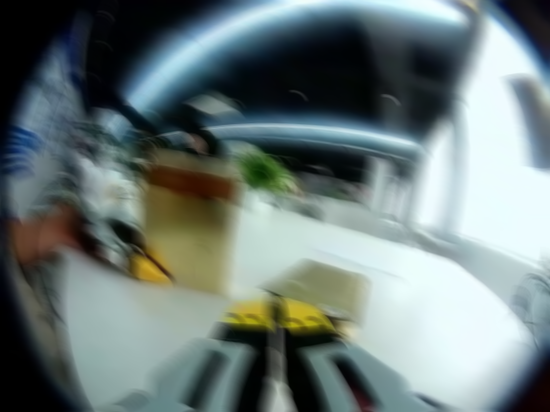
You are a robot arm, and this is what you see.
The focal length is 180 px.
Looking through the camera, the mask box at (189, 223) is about 0.2m away.
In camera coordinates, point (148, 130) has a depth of 4.4m.
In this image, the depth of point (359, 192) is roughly 5.5m.
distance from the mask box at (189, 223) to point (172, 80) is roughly 4.2m
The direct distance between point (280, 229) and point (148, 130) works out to 6.4m.
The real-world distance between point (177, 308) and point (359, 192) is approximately 6.0m.
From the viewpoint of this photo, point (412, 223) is 2.2m away.
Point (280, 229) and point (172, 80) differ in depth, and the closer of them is point (280, 229).
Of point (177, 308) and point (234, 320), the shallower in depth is point (234, 320).
